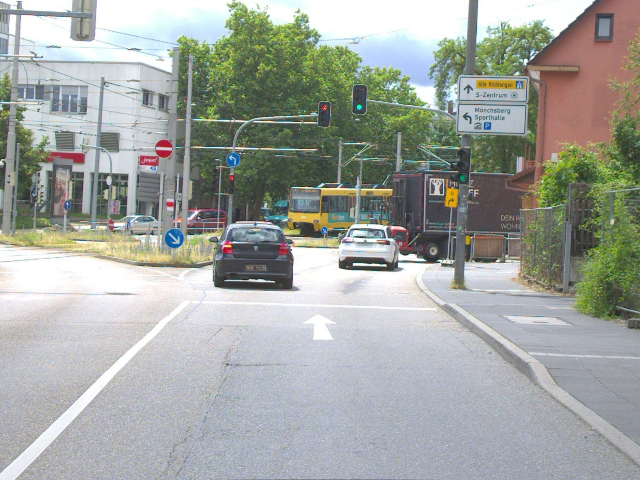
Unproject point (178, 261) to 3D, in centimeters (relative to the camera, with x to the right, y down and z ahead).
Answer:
(-417, 64, 4044)

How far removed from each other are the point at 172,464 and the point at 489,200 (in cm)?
4806

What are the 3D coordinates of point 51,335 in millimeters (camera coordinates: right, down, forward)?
(-3281, 1158, 16753)

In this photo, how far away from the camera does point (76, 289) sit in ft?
87.9

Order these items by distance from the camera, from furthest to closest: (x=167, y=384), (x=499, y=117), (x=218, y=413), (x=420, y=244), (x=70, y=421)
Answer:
(x=420, y=244) → (x=499, y=117) → (x=167, y=384) → (x=218, y=413) → (x=70, y=421)

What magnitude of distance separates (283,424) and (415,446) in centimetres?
123

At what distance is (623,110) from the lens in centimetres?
4316

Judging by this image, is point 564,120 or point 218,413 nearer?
point 218,413

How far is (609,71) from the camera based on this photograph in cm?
4327

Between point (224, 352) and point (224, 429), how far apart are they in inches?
208

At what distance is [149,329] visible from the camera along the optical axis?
17.9m

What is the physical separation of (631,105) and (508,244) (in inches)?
465

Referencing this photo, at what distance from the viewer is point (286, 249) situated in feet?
95.9

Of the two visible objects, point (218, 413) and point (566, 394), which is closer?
point (218, 413)

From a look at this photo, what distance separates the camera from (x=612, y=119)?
142 feet

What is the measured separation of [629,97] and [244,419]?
115 ft

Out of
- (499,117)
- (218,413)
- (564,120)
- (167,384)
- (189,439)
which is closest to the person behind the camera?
(189,439)

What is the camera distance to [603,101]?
1705 inches

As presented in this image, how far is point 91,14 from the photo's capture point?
1146 inches

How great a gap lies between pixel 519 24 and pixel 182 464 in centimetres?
6931

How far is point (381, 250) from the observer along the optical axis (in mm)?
43956

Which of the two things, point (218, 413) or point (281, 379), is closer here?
point (218, 413)

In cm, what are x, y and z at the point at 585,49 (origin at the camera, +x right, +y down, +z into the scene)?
(842, -601, 4346)
